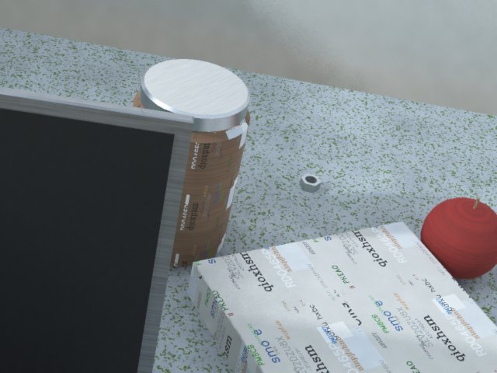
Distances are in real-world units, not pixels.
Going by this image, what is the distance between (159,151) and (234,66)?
1.946 ft

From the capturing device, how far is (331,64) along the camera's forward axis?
108.8cm

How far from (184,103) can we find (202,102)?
0.044ft

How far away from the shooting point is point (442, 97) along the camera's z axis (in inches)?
43.62

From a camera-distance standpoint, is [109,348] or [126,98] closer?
[109,348]

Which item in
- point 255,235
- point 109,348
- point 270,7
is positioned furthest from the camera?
point 270,7

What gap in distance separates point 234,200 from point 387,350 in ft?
0.72

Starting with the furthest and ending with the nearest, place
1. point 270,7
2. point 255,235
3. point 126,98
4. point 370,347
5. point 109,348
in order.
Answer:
point 270,7
point 126,98
point 255,235
point 370,347
point 109,348

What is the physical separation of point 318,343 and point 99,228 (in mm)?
196

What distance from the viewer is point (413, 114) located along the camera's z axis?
1.00 meters

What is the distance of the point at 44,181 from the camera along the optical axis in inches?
20.55

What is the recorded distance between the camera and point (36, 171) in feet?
1.70

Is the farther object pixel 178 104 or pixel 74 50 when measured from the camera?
pixel 74 50

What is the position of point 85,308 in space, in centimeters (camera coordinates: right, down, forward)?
(-9.6, 7.1, 56.3)

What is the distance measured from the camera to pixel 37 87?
910 mm

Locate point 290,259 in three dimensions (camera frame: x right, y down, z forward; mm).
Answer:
(32, 55, 723)

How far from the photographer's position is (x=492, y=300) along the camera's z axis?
0.78m

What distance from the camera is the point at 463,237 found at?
2.470ft

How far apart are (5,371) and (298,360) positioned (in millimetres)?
190

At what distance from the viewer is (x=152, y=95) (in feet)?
2.19

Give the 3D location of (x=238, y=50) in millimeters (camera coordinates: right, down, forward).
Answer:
(-12, -154, 1083)

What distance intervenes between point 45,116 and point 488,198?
516mm
